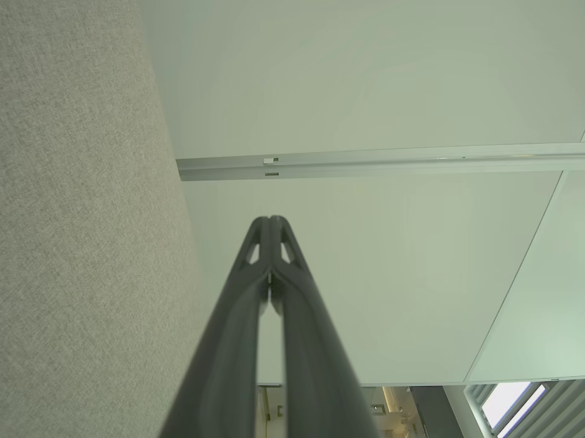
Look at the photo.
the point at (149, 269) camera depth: 28 centimeters
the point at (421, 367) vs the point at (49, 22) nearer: The point at (49, 22)
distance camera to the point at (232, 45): 56 centimeters
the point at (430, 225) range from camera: 82 centimeters
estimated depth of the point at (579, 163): 70 centimeters
